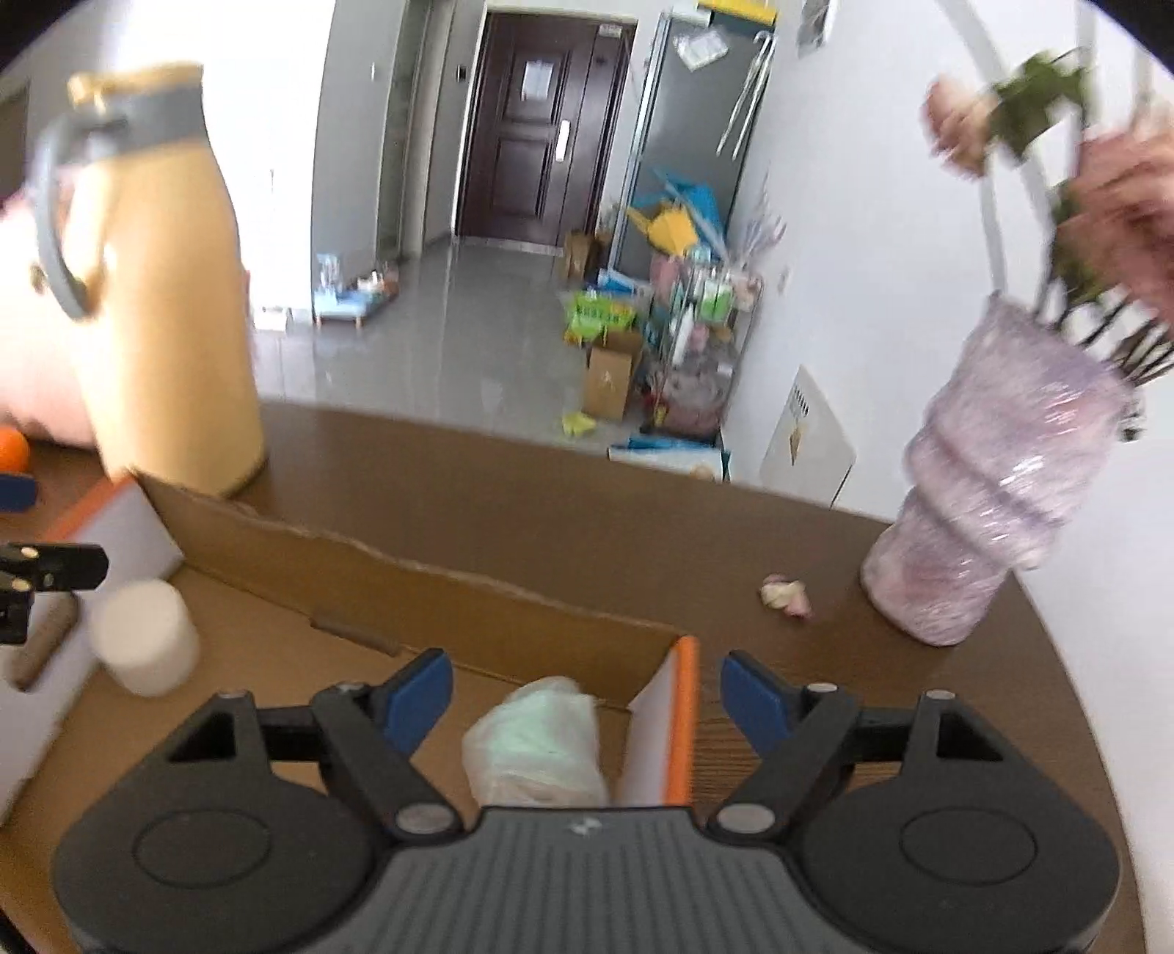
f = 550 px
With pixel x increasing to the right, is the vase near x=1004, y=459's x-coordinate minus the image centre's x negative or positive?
positive

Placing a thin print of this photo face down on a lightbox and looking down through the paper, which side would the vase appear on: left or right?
left

